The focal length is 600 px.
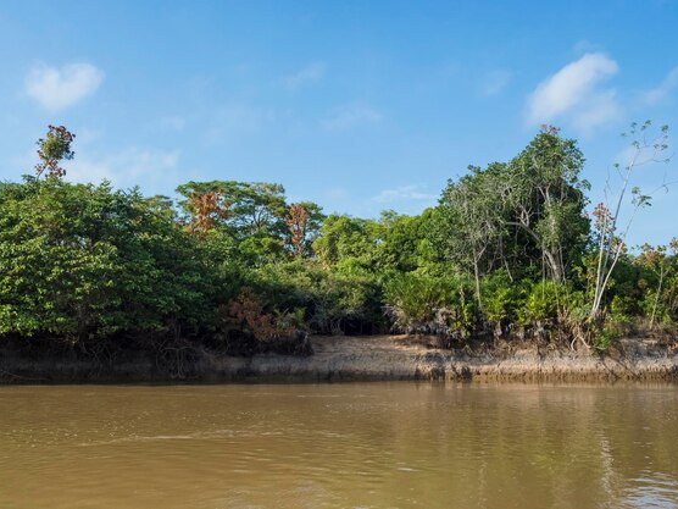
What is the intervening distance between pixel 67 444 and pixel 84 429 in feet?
4.84

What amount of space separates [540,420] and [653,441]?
7.91 ft

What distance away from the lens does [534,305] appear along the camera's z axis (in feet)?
74.2

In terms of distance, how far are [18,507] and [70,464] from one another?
1.79 metres

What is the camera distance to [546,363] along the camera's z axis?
22716 millimetres

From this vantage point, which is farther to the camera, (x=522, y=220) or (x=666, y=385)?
(x=522, y=220)

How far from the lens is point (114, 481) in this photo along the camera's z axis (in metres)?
6.67

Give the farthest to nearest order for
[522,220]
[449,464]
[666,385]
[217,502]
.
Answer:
[522,220] > [666,385] > [449,464] > [217,502]

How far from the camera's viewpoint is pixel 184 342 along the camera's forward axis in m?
21.8

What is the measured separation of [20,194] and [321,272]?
11.7 metres

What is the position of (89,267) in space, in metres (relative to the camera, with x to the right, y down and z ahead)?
(-7.40, 0.40, 17.56)

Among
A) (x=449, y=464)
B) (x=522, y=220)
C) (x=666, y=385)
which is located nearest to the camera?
(x=449, y=464)

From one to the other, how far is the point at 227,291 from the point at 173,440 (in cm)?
1341

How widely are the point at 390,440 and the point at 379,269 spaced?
21.2m

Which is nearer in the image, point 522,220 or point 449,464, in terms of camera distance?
point 449,464

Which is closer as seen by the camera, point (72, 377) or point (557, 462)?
point (557, 462)

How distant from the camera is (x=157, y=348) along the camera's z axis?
21.5 metres

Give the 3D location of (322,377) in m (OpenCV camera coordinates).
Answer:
(-0.62, 4.61, 22.38)

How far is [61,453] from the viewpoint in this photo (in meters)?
8.06

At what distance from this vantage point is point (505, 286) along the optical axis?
80.1 ft

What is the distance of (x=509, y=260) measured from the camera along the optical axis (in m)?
26.8

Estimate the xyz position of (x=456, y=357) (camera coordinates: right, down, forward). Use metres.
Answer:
(4.50, 3.92, 23.02)

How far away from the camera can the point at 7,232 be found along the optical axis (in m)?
17.9
